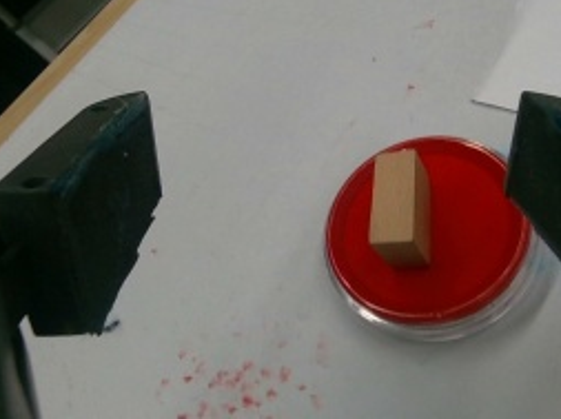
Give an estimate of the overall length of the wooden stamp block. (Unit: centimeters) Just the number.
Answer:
4.0
